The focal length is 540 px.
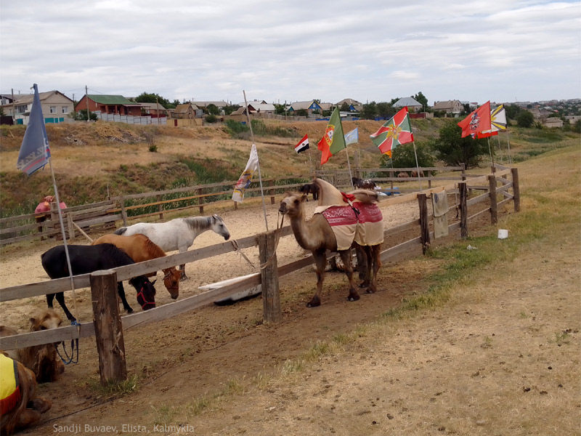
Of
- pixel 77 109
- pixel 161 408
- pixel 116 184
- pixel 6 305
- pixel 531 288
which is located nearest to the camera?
pixel 161 408

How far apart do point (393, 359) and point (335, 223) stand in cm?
272

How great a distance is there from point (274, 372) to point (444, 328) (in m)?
2.02

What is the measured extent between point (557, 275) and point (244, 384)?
204 inches

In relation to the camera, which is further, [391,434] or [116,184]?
[116,184]

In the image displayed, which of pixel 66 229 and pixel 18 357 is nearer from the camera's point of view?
pixel 18 357

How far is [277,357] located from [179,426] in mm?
1758

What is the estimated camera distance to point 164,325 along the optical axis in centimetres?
775

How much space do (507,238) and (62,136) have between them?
4375 cm

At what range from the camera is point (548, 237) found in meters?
10.7

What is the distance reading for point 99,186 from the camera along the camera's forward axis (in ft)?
111

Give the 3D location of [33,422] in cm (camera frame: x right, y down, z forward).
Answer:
(-209, 166, 441)

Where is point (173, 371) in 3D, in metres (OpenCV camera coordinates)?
(-1.22, 1.60, 5.68)

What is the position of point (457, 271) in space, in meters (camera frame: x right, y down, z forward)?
(2.73, 0.87, 8.88)

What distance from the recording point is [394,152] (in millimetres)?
31688

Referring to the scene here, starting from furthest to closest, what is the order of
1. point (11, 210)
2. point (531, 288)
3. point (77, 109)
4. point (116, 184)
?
point (77, 109) → point (116, 184) → point (11, 210) → point (531, 288)

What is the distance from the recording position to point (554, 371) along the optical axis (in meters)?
4.47

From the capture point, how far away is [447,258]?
10.0 m

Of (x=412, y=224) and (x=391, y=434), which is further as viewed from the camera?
(x=412, y=224)

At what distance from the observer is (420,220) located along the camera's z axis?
10.2 metres

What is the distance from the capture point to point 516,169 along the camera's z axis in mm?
14938

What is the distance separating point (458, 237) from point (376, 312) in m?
5.48

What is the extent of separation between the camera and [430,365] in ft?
16.2
